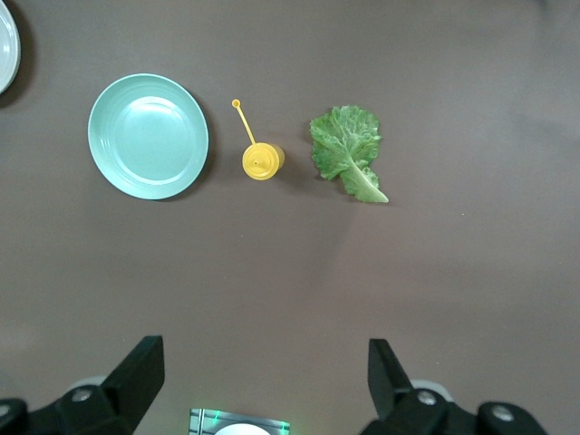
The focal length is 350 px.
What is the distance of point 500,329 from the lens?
2.062 ft

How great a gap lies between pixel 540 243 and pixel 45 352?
0.933 m

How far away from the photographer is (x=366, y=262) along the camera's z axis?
2.017 feet

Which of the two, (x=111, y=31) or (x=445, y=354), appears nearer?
(x=111, y=31)

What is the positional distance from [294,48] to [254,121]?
0.429 ft

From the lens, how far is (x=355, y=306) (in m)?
0.631

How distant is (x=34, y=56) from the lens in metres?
0.571

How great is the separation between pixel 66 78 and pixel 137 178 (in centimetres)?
20.0

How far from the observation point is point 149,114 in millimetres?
574

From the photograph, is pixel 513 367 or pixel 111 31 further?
pixel 513 367

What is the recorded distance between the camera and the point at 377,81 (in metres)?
0.559

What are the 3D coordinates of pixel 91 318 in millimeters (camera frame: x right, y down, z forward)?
(-379, 187, 655)

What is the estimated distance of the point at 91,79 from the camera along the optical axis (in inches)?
22.60

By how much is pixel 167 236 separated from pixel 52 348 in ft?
1.084

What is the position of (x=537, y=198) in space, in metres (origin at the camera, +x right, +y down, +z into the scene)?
(0.412, -0.036, 0.583)

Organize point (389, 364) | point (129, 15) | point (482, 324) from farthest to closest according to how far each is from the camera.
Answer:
point (482, 324), point (129, 15), point (389, 364)

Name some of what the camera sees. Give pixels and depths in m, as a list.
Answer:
- yellow squeeze bottle [261,160]: 0.438 m
- mint-green plate [148,136]: 0.580 m

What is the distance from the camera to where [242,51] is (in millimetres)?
557
